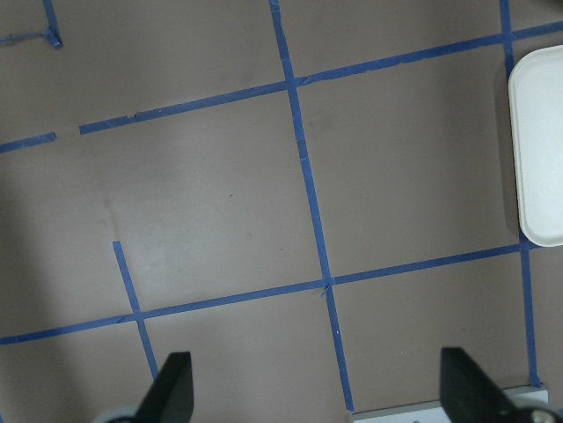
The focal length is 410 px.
To line the hand up with the white tray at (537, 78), how far left or right, and how far up or down (cm)? Answer in a sentence.
Answer: Lining the jaws up with the white tray requires a translation of 26.5 centimetres right and 17.7 centimetres up.
tcp to the white tray along the approach axis, how far
(in cm) Answer in a sentence.
Answer: The axial distance from the jaws to the white tray is 30.0 centimetres.
